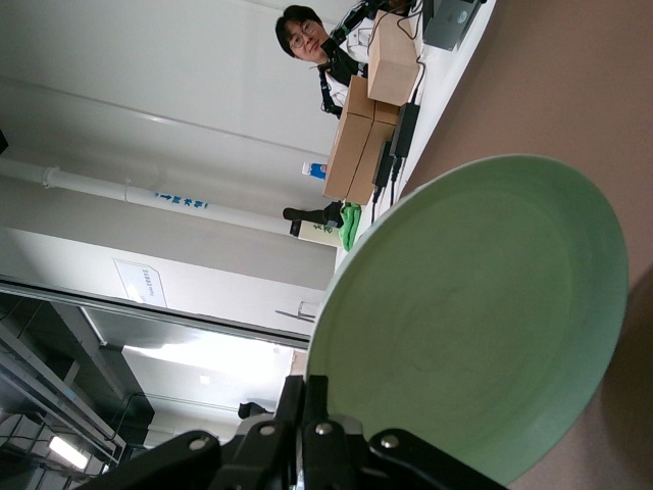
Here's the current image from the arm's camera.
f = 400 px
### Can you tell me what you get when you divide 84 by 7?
12

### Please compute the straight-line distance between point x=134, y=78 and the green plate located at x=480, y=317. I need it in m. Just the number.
3.03

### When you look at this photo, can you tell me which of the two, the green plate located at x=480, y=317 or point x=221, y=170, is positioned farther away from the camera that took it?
point x=221, y=170

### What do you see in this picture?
My black gripper is at a green plate, with cardboard boxes, black devices with cables and a person wearing glasses in the background of a tilted indoor view.

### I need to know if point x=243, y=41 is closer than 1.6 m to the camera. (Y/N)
N

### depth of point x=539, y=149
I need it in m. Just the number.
0.33

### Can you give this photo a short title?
Gripper holding a green plate

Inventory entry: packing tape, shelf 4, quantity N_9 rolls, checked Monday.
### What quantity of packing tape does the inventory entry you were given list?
The entry lists N_9 rolls of packing tape.

